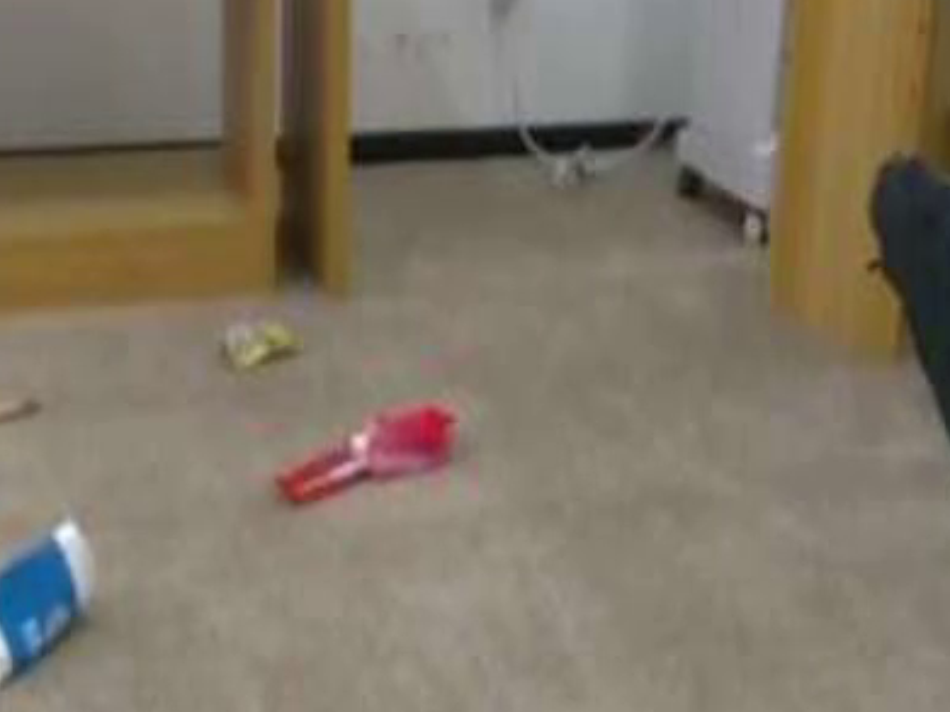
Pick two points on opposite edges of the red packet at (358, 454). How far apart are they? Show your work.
Physical size ≈ 21.6 cm
Edge pixels: (277, 477), (453, 428)
Size in pixels = √((453 - 277)² + (477 - 428)²) = 183 px
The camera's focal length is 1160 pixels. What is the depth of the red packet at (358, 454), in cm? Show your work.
Distance = focal length · physical size / size in pixels = 1160 · 21.6 / 183 = 136.9 cm
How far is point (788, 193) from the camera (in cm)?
174.8
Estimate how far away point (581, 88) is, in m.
2.520
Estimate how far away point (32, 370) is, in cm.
152.9
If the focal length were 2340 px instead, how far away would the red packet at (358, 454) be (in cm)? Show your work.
Distance = focal length · physical size / size in pixels = 2340 · 21.6 / 183 = 276.2 cm
